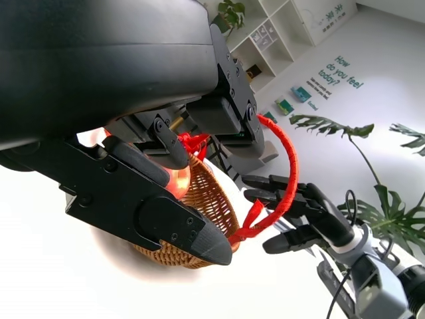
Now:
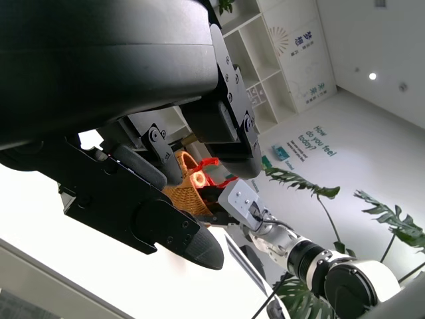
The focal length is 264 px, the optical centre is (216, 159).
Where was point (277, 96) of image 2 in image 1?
[290, 30]
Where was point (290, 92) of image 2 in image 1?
[303, 23]
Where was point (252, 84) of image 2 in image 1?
[260, 23]
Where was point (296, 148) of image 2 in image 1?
[317, 86]
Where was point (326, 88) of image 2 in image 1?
[344, 9]
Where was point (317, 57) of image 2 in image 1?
out of view
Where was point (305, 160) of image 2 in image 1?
[329, 97]
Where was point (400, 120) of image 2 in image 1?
out of view
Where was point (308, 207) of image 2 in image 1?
[338, 146]
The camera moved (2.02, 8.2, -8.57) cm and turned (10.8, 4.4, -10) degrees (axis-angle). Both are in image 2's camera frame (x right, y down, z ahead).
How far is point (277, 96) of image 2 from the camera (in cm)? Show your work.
Same point in image 1: (290, 30)
Lens distortion: small
With the camera's turn undone = (290, 30) rotated by (-10.8, -4.4, 10) degrees = (280, 100)
Shift in y = 100 - 96 = 4 px, too small to triangulate
Estimated depth: about 443.6 cm
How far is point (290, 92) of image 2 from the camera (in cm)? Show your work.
Same point in image 1: (303, 23)
Lens distortion: small
With the camera's turn undone = (303, 23) rotated by (-10.8, -4.4, 10) degrees = (292, 97)
Shift in y = 97 - 92 = 5 px, too small to triangulate
Estimated depth: about 414.3 cm
